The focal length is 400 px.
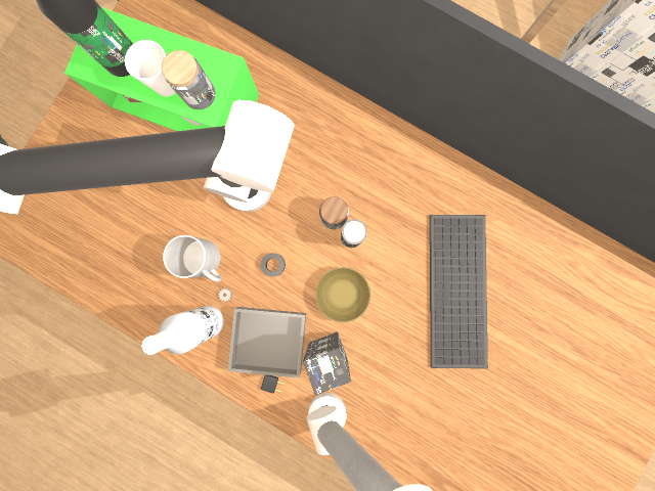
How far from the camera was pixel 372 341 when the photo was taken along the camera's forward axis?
0.95 m

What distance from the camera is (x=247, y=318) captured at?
3.146 ft

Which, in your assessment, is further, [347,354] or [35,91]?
[35,91]

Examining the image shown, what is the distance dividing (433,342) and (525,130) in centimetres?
49.2

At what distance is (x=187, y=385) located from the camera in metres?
1.88

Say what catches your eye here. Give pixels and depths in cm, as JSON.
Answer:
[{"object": "jar", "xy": [334, 213], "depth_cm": 87.5}, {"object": "can", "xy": [353, 233], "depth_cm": 83.6}, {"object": "bottle", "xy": [185, 330], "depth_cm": 75.1}]

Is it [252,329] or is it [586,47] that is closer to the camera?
[252,329]

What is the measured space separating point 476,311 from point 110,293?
2.852ft

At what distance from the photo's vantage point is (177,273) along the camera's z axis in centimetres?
87.9

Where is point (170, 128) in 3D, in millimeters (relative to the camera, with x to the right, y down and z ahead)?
(-383, -286, 987)

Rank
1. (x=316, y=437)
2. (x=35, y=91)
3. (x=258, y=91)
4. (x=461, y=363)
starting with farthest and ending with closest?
(x=35, y=91) > (x=258, y=91) > (x=461, y=363) > (x=316, y=437)

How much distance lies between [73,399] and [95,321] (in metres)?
0.37

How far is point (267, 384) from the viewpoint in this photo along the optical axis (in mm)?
938

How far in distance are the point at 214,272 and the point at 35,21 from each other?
1.96 metres

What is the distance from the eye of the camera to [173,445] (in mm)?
1860

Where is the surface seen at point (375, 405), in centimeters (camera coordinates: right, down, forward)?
(11.1, 37.4, 94.6)

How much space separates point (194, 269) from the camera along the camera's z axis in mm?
967

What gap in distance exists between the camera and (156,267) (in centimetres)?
97.2
